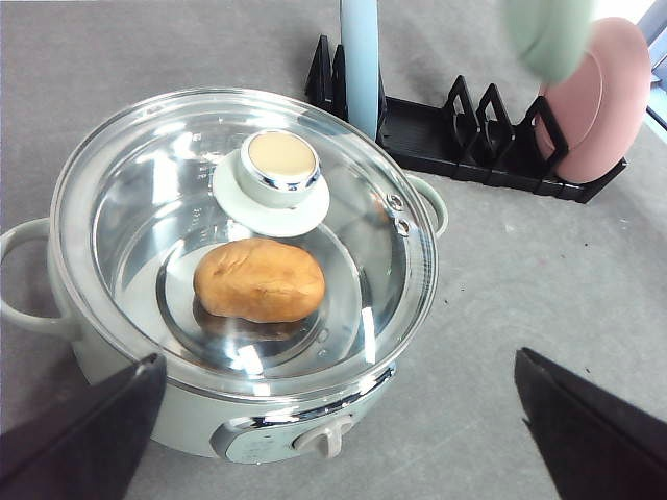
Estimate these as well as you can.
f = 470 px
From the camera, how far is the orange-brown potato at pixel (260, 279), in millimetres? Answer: That's 330 mm.
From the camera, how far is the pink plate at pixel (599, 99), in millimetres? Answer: That's 542 mm.
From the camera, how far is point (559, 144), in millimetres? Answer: That's 608 mm.
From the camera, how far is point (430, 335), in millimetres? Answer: That's 468 mm.
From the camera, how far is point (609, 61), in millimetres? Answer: That's 530 mm.
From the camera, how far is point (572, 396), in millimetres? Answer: That's 85 mm.
